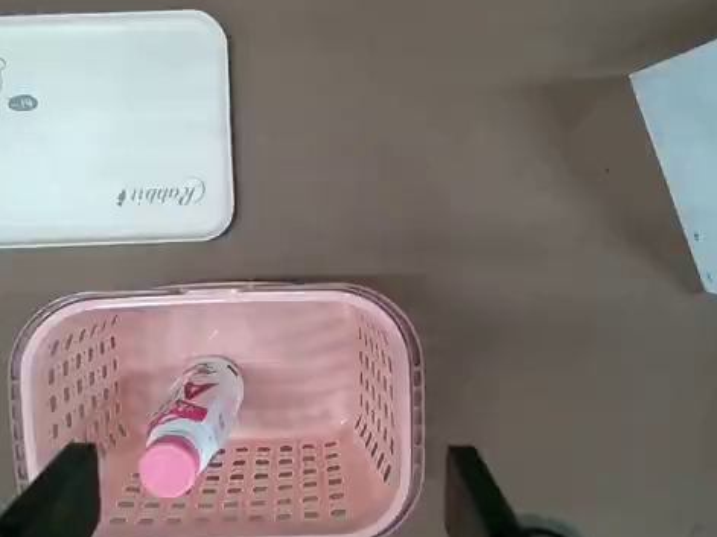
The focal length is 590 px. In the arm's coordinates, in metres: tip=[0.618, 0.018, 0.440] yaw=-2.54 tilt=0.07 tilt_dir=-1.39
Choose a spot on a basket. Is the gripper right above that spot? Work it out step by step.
Basket: at (410, 378)
Spot straight below the gripper: (293, 287)
Offset right in the image ≈ 0.086 m
Offset up in the image ≈ -0.049 m
Image right, in the arm's axes = (cos(yaw), sin(yaw)) = (cos(-2.54), sin(-2.54)) = (-0.824, -0.566)
Image up, in the arm's axes = (-sin(yaw), cos(yaw)) = (0.566, -0.824)
Move = offset right × image right + offset up × image up = 0.086 × (-0.824, -0.566) + (-0.049) × (0.566, -0.824) = (-0.099, -0.008) m
Target = tip + move = (0.618, 0.018) + (-0.099, -0.008) = (0.519, 0.010) m
Length of the move = √((-0.099)² + (-0.008)²) = 0.099 m
Lined up (within 0.02 m)? 0.099 ≥ 0.02, so no
